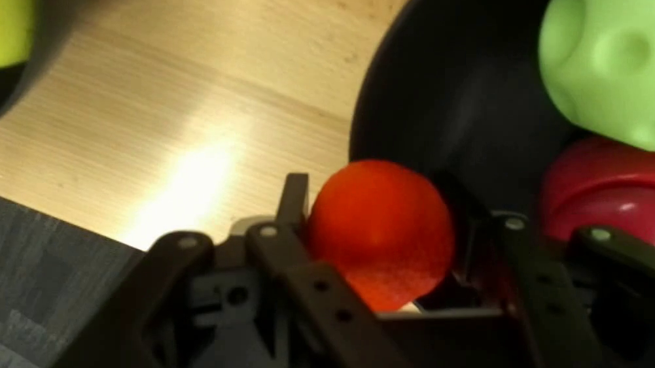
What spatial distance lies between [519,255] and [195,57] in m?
0.171

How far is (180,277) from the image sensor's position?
103 mm

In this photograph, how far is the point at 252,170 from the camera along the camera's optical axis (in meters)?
0.241

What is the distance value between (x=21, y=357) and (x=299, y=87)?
5.782ft

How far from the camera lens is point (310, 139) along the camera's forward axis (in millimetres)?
228

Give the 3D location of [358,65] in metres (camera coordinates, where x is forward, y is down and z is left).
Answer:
(0.208, -0.051, -0.013)

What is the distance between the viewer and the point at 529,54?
0.594 feet

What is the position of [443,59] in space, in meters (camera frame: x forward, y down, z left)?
(0.172, -0.044, -0.041)

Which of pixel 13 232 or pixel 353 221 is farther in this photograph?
pixel 13 232

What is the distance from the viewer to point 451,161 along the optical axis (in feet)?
0.646

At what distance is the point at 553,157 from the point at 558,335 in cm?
13.0

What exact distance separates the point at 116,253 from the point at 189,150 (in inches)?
46.96

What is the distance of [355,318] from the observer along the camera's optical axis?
83 mm

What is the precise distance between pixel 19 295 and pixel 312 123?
1.553m

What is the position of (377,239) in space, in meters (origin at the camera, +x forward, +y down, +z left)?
(0.132, 0.015, -0.013)

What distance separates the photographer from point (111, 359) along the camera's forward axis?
3.07 inches

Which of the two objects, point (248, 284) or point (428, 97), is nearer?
point (248, 284)

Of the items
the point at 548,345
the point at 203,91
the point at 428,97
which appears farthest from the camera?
the point at 203,91

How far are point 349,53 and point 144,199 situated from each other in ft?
0.454

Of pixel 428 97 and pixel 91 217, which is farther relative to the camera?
pixel 91 217

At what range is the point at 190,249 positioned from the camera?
4.41 inches

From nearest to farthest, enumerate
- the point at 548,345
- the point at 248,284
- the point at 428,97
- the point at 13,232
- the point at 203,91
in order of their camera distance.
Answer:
1. the point at 548,345
2. the point at 248,284
3. the point at 428,97
4. the point at 203,91
5. the point at 13,232

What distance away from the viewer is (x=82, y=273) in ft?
4.399
